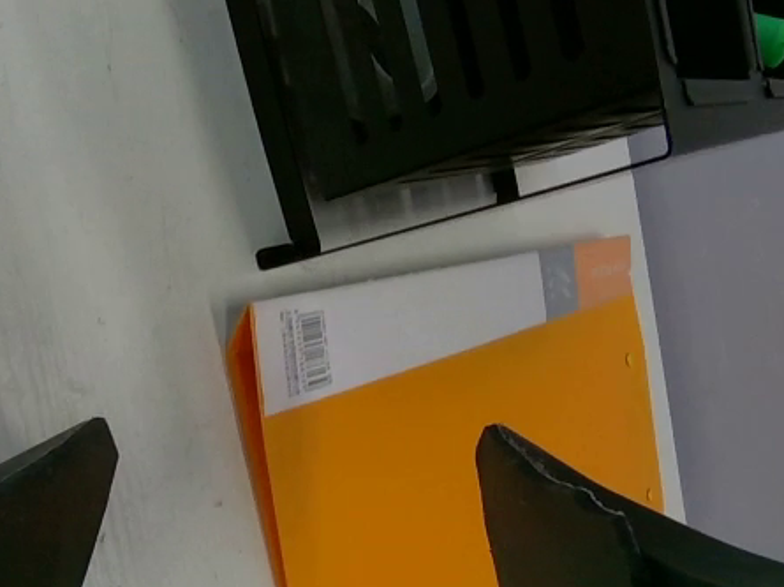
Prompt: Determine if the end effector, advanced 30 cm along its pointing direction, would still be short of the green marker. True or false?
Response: False.

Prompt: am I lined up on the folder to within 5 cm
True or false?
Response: False.

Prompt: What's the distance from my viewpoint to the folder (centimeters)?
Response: Approx. 24.8 cm.

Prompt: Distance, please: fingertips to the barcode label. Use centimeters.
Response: Approx. 7.9 cm.

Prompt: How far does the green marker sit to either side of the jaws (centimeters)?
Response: 17.0 cm right.

